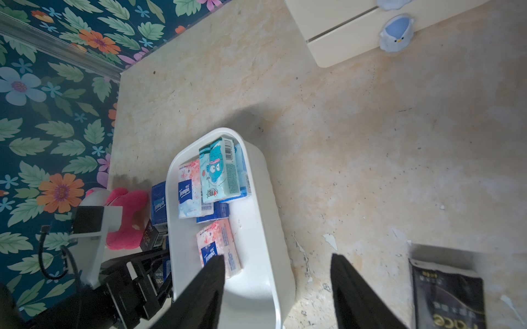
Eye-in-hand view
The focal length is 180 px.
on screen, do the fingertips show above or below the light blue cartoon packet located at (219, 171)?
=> below
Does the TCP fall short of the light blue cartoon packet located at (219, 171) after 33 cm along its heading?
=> no
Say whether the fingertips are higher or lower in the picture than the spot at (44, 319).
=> higher
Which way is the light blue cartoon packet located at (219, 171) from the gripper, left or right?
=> left
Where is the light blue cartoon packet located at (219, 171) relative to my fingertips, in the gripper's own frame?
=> 6.5 cm to the left / 2.8 cm down / 14.2 cm forward
